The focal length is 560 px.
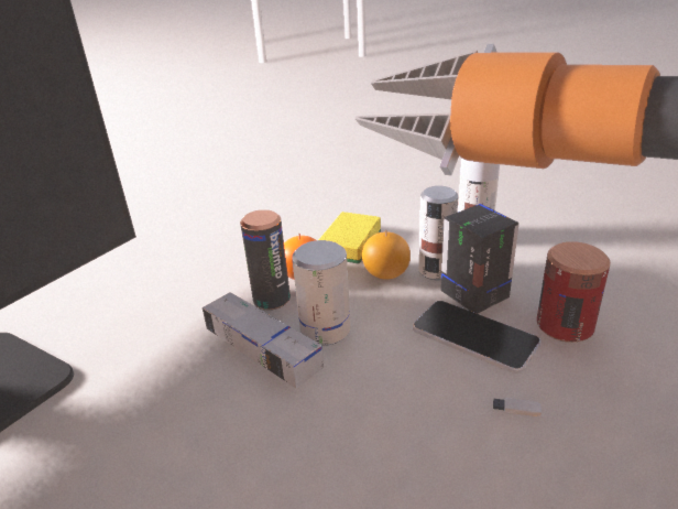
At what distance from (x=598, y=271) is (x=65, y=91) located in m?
0.657

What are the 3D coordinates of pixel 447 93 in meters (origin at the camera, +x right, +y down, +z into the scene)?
(0.079, -0.117, 0.402)

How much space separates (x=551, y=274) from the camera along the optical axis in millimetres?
665

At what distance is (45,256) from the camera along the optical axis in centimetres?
70.9

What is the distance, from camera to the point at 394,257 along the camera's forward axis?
0.799 metres

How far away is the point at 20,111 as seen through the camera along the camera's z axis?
642mm

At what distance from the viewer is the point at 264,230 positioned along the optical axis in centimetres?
72.2

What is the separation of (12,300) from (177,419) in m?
0.250

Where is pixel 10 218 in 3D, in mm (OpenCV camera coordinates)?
(-370, -40, 662)

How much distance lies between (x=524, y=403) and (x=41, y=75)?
0.649 metres

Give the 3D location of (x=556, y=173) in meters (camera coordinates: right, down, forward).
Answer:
(0.455, -0.169, 1.141)

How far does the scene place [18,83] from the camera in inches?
24.89

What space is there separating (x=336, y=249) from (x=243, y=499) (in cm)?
29.3

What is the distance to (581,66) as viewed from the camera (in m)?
0.323

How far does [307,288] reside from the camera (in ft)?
2.206

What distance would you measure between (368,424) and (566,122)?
399mm

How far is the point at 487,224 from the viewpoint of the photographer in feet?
2.358
